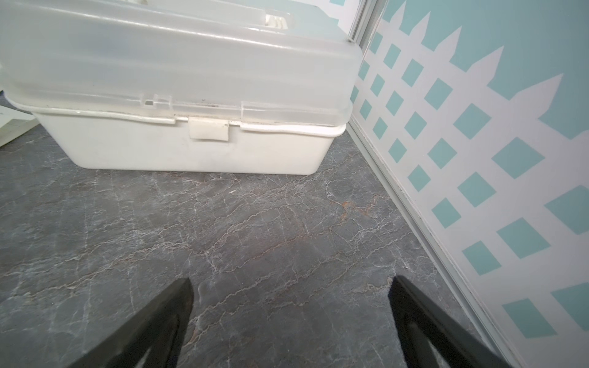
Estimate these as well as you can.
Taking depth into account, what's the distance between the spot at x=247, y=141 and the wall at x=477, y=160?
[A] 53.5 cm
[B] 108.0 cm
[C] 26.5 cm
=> [C] 26.5 cm
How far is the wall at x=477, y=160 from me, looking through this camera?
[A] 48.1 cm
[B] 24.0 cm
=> [B] 24.0 cm
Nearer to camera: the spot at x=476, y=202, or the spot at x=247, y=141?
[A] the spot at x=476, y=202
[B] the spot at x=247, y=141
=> [B] the spot at x=247, y=141
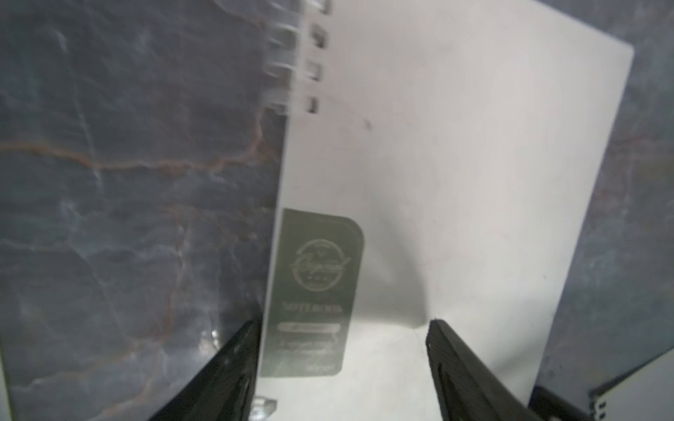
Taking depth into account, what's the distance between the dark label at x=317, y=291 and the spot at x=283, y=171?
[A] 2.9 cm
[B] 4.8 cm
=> [B] 4.8 cm
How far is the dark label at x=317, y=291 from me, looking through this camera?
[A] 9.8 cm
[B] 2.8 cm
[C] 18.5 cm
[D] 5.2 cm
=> [A] 9.8 cm
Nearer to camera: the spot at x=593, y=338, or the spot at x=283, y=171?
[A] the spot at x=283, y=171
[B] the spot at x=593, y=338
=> [A] the spot at x=283, y=171
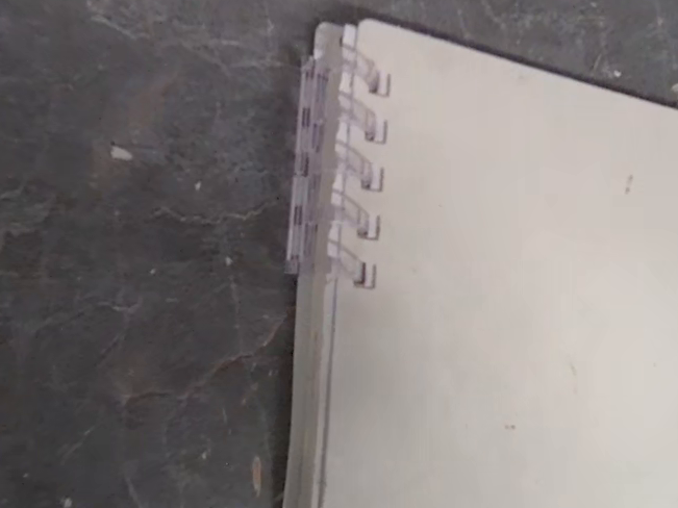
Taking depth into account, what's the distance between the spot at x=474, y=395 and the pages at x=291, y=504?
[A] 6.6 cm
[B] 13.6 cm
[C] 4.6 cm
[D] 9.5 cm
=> [C] 4.6 cm
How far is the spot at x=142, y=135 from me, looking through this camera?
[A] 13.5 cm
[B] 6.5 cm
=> [A] 13.5 cm
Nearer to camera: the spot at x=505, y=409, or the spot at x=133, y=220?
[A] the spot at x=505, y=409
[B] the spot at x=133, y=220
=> [B] the spot at x=133, y=220
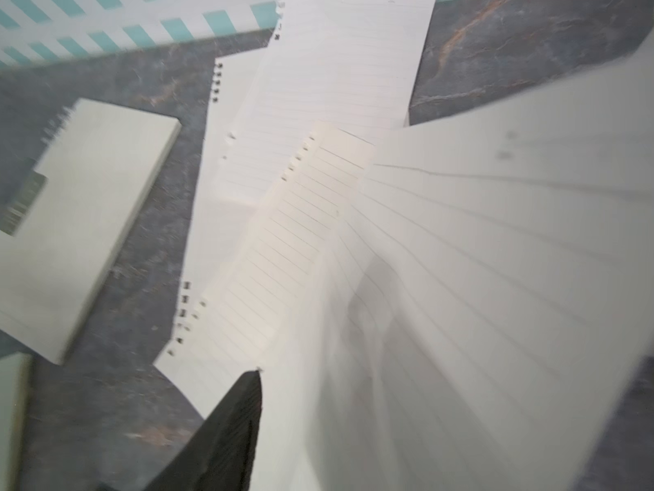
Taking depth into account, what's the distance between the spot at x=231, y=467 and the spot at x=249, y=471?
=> 1.5 cm
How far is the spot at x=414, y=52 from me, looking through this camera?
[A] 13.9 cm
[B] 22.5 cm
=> [B] 22.5 cm
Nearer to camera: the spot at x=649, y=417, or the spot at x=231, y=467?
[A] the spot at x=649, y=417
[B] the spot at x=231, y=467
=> [B] the spot at x=231, y=467
